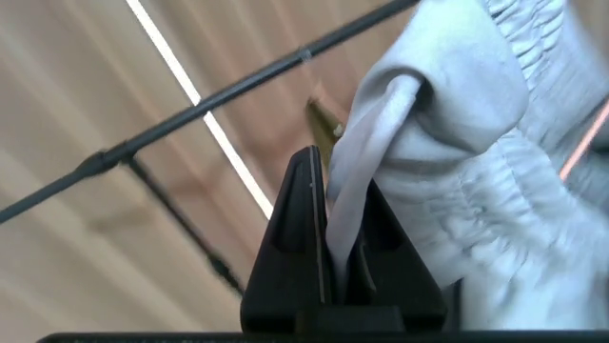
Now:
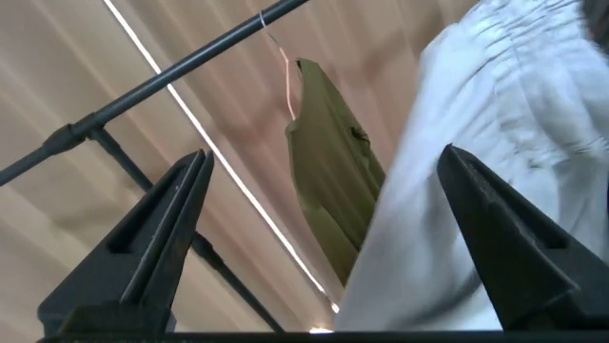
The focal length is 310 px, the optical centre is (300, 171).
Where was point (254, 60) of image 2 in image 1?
[285, 80]
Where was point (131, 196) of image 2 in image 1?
[156, 207]
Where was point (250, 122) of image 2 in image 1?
[275, 138]
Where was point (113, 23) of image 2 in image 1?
[150, 42]
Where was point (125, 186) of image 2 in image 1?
[150, 197]
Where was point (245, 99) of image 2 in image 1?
[273, 118]
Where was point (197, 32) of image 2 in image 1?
[231, 53]
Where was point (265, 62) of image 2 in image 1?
[297, 82]
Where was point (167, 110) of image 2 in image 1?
[196, 125]
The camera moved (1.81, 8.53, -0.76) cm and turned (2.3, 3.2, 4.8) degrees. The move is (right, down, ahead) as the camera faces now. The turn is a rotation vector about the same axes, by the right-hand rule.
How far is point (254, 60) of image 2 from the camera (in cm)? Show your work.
Match in image 1: (285, 80)
Lens distortion: small
Corrected for the turn = (285, 80) rotated by (-2.3, -3.2, -4.8) degrees = (261, 95)
Disparity in y = 95 - 60 = 35 px
Pixels from centre = 95 - 171 = -76 px
Depth = (focal length * move down - pixels from centre * move ahead) / disparity = (310 * 8.53 - (-76) * (-0.76)) / 35 = (2644.3 - 57.76) / 35 = 2586.54 / 35 = 73.9 cm
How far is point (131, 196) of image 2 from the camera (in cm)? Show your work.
Match in image 1: (156, 207)
Lens distortion: small
Corrected for the turn = (156, 207) rotated by (-2.3, -3.2, -4.8) degrees = (138, 234)
Disparity in y = 234 - 196 = 38 px
Pixels from centre = 234 - 171 = 63 px
Depth = (focal length * move down - pixels from centre * move ahead) / disparity = (310 * 8.53 - 63 * (-0.76)) / 38 = (2644.3 - (-47.88)) / 38 = 2692.18 / 38 = 70.8 cm
